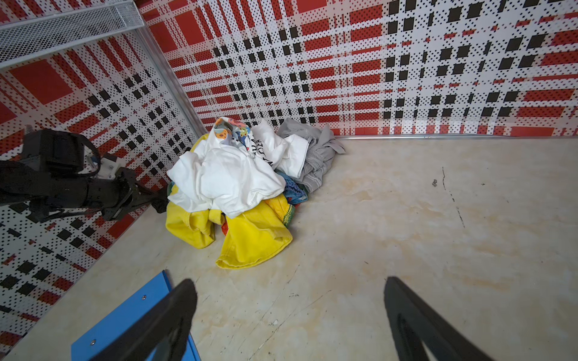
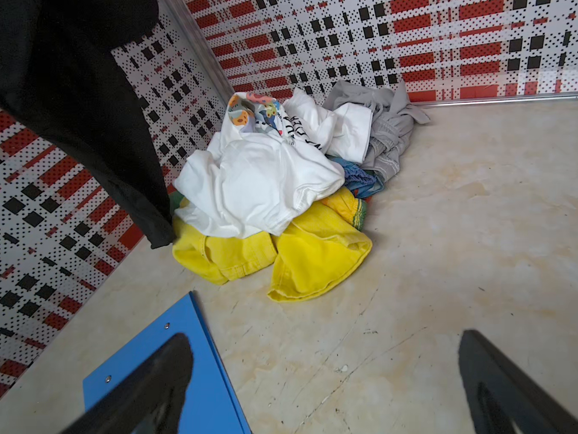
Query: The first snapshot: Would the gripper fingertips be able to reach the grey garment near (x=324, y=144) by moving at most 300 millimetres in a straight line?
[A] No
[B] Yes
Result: A
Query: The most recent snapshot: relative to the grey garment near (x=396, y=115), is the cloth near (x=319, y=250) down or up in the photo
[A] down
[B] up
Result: A
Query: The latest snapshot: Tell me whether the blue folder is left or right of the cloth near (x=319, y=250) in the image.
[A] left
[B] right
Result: A
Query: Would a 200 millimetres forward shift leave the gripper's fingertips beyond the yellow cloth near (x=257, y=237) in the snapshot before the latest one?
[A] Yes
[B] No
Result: B
